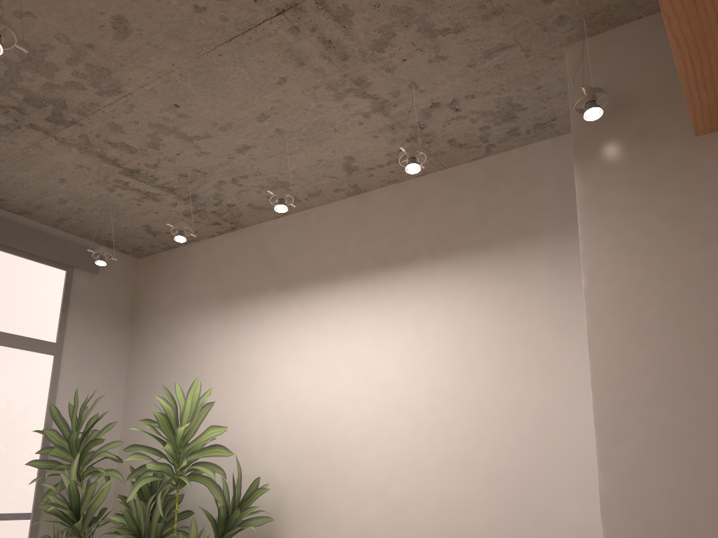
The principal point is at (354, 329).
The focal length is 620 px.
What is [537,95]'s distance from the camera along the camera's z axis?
3124 millimetres

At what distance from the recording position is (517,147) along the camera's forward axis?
3.60m

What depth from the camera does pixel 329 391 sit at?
4.01 m

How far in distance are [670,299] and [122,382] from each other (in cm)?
433

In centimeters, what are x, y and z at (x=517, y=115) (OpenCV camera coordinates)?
(87, -114, 329)

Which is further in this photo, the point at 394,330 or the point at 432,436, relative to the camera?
the point at 394,330

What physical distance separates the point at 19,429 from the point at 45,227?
1.57 meters

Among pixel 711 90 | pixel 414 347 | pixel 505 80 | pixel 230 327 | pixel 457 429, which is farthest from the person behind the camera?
pixel 230 327

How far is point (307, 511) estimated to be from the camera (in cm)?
390

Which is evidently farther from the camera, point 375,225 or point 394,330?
point 375,225

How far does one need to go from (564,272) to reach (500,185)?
682 mm

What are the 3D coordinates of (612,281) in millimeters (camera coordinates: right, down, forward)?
(1016, -188, 2436)

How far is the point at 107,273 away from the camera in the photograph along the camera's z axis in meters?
5.24

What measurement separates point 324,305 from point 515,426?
1.55 meters

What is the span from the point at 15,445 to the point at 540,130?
409 cm

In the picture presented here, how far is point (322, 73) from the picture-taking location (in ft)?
9.80

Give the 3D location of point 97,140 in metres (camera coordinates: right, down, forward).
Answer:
(-1.50, -1.10, 3.62)

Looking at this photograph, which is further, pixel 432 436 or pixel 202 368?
pixel 202 368

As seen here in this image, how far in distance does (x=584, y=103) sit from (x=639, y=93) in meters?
0.26

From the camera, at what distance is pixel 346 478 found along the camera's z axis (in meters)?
3.79

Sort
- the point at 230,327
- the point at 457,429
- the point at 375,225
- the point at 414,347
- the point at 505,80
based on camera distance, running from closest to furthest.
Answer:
the point at 505,80 → the point at 457,429 → the point at 414,347 → the point at 375,225 → the point at 230,327

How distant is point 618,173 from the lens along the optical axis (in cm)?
251

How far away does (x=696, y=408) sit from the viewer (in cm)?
218
